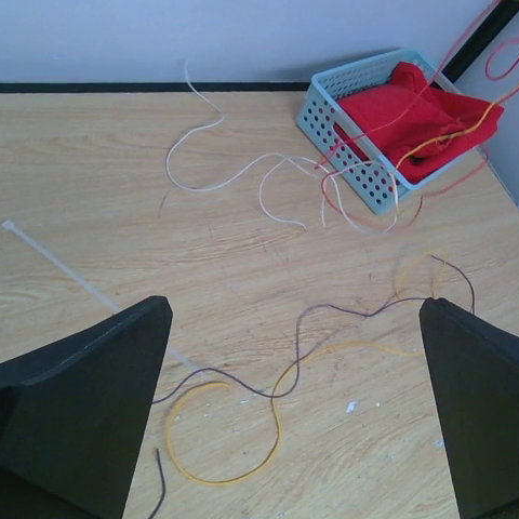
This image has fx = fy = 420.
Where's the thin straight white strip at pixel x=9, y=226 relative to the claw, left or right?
left
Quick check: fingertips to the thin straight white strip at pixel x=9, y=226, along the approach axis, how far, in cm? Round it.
19
